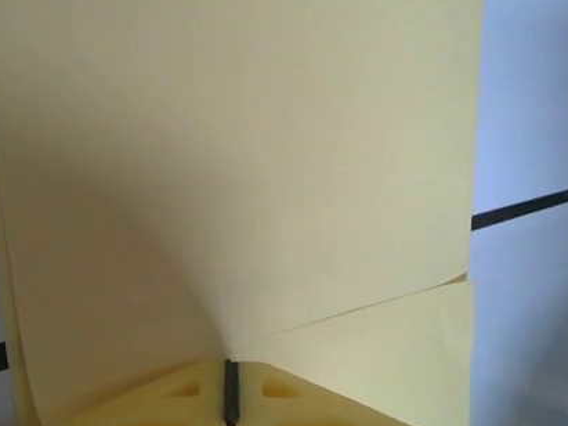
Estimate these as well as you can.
Tell me the distance from the camera to pixel (7, 28).
[A] 134 millimeters [B] 578 millimeters [C] 278 millimeters [D] 65 millimeters
[D]
I'm trying to tell which is farther from the camera, pixel (517, 360) or pixel (401, 394).
[A] pixel (401, 394) [B] pixel (517, 360)
[B]
How far away from the viewer does pixel (360, 156) sit?
[A] 328 millimeters [B] 111 millimeters [C] 228 millimeters [D] 159 millimeters
[B]
what is distance of pixel (353, 396) to the camera
[A] 120 millimeters [B] 72 millimeters
[A]
What depth does the camera see pixel (424, 273) at?
[A] 131 millimeters [B] 60 millimeters
[A]
Looking at this photo, what's the depth of pixel (394, 288)?
[A] 267 millimeters [B] 124 millimeters [C] 572 millimeters
[B]
